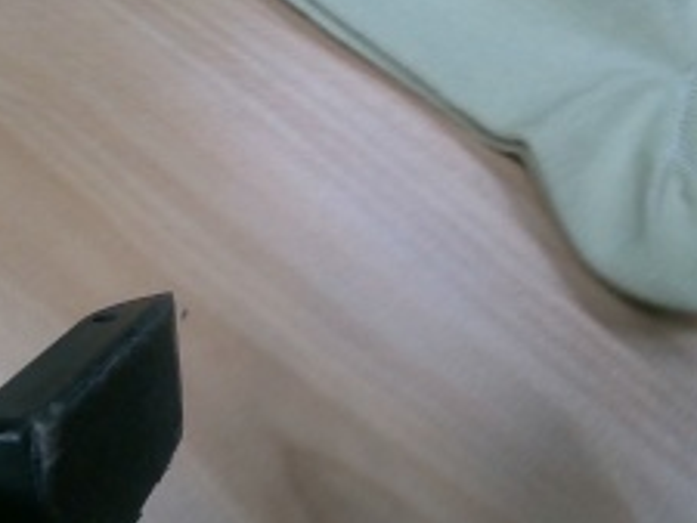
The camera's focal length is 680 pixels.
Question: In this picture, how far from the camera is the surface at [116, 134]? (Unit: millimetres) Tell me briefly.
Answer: The surface at [116, 134] sits 162 mm from the camera.

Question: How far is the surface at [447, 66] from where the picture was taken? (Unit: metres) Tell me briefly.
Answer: From the lens, the surface at [447, 66] is about 0.160 m away.

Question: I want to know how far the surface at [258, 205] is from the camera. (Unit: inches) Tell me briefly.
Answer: The surface at [258, 205] lies at roughly 5.9 in from the camera.

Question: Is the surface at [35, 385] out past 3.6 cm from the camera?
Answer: Yes.

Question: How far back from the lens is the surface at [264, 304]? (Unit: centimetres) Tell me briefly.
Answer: Seen from the camera, the surface at [264, 304] lies at a depth of 13.8 cm.

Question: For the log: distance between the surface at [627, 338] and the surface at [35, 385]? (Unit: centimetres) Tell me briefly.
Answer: The real-world distance between the surface at [627, 338] and the surface at [35, 385] is approximately 10.5 cm.

